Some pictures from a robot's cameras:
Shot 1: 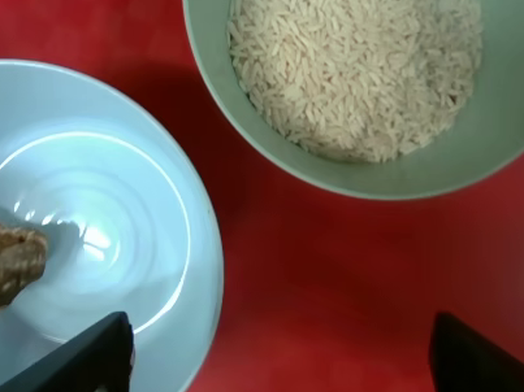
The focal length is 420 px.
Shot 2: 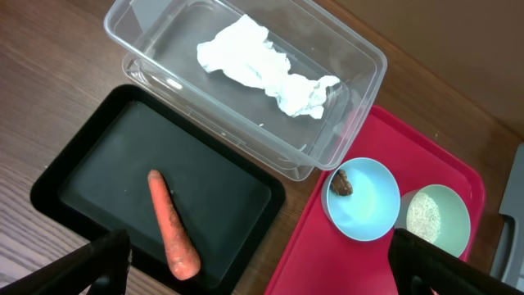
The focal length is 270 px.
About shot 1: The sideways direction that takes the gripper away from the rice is left.
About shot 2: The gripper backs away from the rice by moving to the left.
